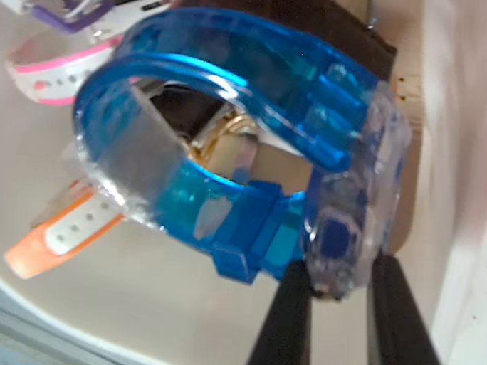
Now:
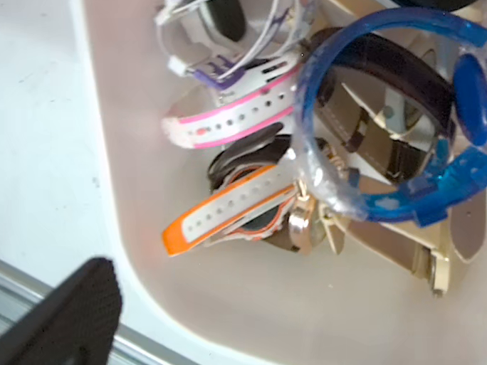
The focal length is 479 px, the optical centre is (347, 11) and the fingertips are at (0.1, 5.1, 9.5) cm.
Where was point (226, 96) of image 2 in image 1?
[91, 38]
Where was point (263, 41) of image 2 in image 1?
out of view
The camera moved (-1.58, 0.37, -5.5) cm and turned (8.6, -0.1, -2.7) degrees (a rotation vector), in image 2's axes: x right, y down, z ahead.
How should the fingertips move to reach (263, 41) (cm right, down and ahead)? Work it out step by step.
In image 1: out of view, so can't triangulate
Estimated depth ≈ 18.2 cm
Right of the camera = (x - centre x) × depth / focal length = (263 - 347) × 18.2 / 479 = -3.2 cm
Down from the camera = (y - centre y) × depth / focal length = (41 - 11) × 18.2 / 479 = 1.1 cm
Offset = (right, down, depth) - fingertips = (-3.2, 1.1, 18.2) - (0.1, 5.1, 9.5) = (-3.3, -4.0, 8.7) cm
If I closed now, would that point be between the fingertips? no
